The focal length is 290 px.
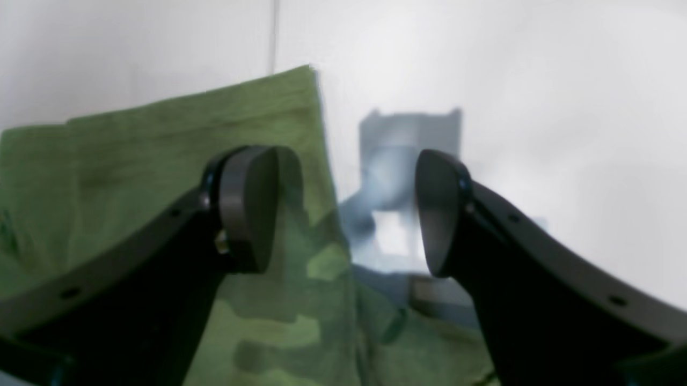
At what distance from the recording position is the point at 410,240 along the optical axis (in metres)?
0.136

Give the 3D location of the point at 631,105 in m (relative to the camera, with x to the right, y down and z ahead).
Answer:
(0.105, -0.032, 0.105)

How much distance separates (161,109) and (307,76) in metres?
0.064

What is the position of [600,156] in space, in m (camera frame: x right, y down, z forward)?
(0.098, -0.014, 0.112)

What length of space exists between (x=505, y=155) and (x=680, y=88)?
6.1 cm

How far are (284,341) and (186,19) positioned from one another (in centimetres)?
15.4

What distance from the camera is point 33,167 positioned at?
134 mm

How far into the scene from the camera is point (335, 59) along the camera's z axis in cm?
11.8

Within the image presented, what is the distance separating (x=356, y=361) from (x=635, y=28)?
170 millimetres

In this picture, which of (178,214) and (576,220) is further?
(576,220)

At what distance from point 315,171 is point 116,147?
8.7 centimetres

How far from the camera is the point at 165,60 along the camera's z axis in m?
0.129

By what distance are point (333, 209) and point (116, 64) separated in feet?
0.393

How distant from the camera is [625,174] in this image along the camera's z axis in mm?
112

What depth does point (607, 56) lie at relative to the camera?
0.102 meters

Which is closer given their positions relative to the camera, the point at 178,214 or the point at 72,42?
the point at 178,214

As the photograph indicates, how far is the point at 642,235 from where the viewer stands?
118mm

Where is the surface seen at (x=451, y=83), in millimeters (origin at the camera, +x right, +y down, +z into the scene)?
(41, -42, 113)

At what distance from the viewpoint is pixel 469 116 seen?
0.116 metres

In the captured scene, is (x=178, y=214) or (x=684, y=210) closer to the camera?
(x=178, y=214)

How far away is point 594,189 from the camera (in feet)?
0.380
